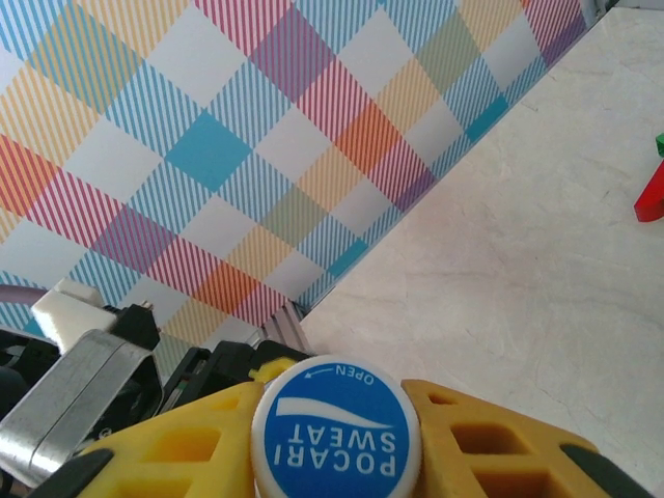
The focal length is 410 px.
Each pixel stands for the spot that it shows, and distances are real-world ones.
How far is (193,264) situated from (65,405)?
563mm

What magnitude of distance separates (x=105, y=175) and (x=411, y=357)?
0.475 metres

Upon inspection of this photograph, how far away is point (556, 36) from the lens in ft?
2.214

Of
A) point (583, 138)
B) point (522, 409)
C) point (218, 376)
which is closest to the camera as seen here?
point (218, 376)

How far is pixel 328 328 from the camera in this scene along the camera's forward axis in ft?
2.211

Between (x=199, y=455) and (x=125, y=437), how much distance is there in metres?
0.013

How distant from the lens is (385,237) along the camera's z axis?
747 mm

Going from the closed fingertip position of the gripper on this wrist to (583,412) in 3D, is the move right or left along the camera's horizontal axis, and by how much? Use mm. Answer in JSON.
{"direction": "right", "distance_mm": 250}

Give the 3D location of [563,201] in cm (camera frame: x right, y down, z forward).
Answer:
(30.0, -6.2, 51.3)

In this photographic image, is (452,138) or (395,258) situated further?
(452,138)

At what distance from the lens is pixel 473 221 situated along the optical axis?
0.589 metres

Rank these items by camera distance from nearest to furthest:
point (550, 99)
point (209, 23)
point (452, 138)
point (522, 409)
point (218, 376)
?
point (218, 376) < point (522, 409) < point (209, 23) < point (550, 99) < point (452, 138)

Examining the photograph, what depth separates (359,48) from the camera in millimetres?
565

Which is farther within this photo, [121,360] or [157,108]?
[157,108]

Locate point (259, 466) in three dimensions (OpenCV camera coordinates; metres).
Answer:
(-0.011, 0.035, 0.065)

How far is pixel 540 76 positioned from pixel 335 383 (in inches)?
30.45

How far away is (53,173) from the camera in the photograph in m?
0.514

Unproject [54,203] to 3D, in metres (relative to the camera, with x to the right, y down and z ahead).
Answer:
(-0.360, -0.062, 0.533)

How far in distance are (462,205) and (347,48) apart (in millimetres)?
281

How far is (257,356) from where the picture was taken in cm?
19.6

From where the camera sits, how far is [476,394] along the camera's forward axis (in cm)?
47.0

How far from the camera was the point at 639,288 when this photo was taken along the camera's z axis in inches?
16.31

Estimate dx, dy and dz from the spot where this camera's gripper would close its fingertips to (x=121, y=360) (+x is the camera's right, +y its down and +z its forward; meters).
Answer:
(-0.064, -0.001, 0.031)

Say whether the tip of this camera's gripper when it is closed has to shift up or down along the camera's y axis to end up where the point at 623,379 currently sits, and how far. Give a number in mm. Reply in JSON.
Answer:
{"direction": "down", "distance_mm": 89}

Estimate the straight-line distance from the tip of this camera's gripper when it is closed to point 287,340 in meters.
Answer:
0.644

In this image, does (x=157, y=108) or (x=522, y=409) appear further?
(x=157, y=108)

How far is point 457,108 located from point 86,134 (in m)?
0.553
